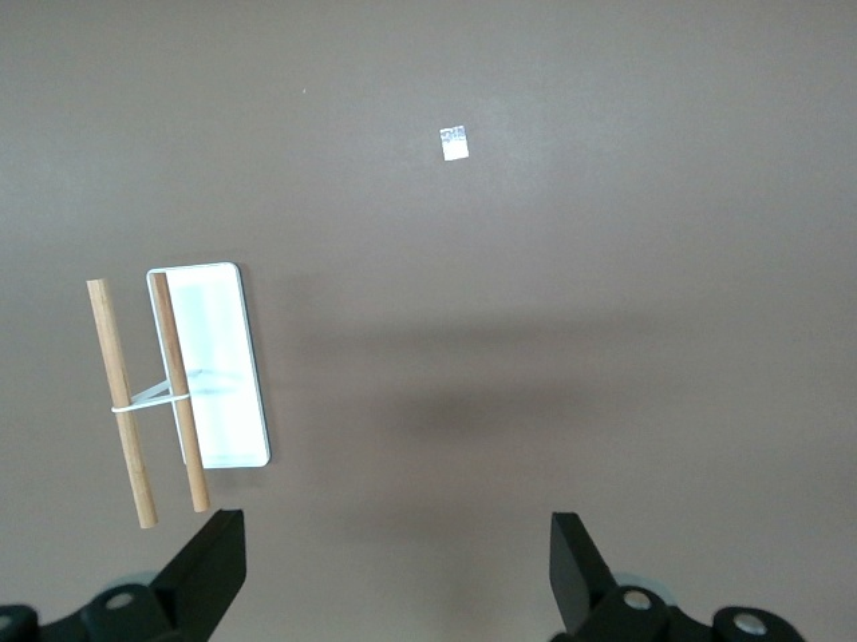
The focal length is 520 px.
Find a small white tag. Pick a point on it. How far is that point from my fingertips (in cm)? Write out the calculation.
Where the fingertips would meet: at (400, 522), depth ≈ 16.4 cm
Small white tag: at (454, 142), depth ≈ 51.7 cm
Forward = object depth − fingertip depth = 51.7 − 16.4 = 35.3 cm
Right of the fingertips ≈ 3.2 cm
Down from the fingertips ≈ -24.7 cm
Total distance = √(forward² + right² + down²) = √(35.3² + 3.2² + (-24.7)²) = 43.2 cm
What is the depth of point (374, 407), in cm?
58.5
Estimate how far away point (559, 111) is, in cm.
50.1
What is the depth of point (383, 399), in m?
0.582
